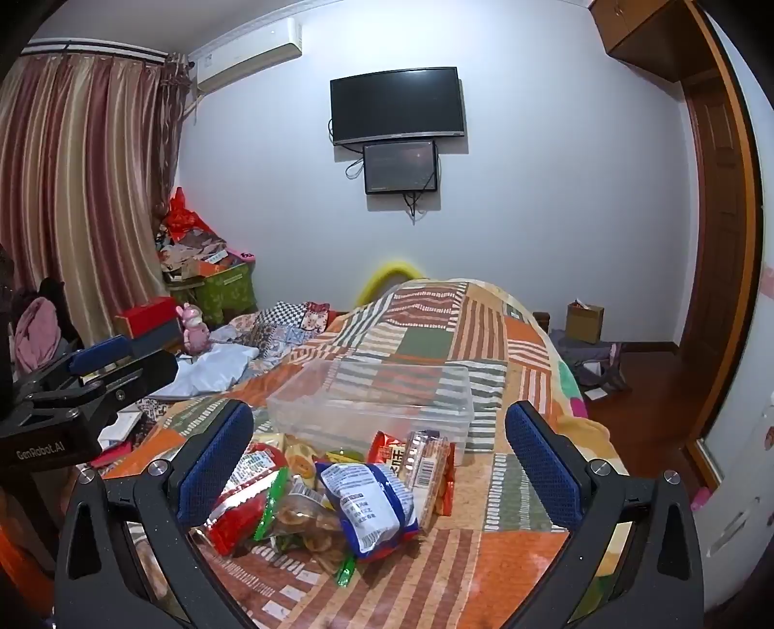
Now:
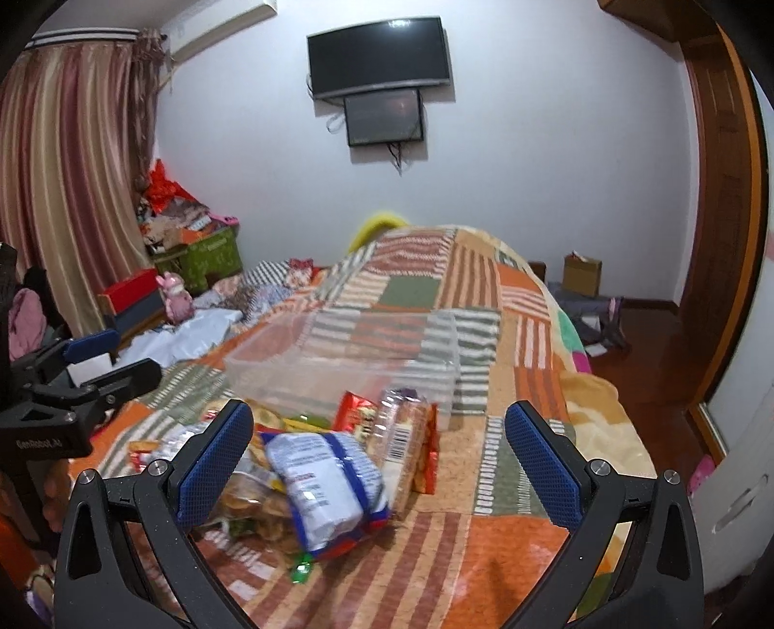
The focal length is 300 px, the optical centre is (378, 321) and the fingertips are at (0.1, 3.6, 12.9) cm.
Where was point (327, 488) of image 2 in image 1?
[373, 505]
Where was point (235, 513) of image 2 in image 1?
[289, 528]
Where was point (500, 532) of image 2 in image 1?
[505, 543]
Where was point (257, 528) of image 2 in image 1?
[303, 542]
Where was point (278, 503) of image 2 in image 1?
[330, 519]
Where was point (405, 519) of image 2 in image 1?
[428, 535]
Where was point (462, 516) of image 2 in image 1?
[474, 532]
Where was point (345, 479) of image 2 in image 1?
[387, 499]
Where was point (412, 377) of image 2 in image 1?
[429, 421]
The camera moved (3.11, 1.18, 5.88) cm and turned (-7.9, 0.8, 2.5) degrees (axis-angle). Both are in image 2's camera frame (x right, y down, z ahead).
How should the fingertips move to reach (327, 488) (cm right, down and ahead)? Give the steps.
In image 1: (373, 505)
Lens distortion: too large to triangulate
Depth ~ 16.5 cm
Right of the camera ~ -3.2 cm
Down from the camera ~ 10.5 cm
Offset = (right, down, depth) - fingertips = (-3.2, 10.5, 16.5) - (0.1, 3.6, 12.9) = (-3.3, 6.9, 3.6) cm
Between the fingers? no
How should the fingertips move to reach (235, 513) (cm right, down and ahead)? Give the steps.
In image 1: (289, 528)
Lens distortion: too large to triangulate
Depth ~ 16.2 cm
Right of the camera ~ -10.1 cm
Down from the camera ~ 13.5 cm
Offset = (right, down, depth) - fingertips = (-10.1, 13.5, 16.2) - (0.1, 3.6, 12.9) = (-10.2, 9.9, 3.3) cm
Between the fingers? no
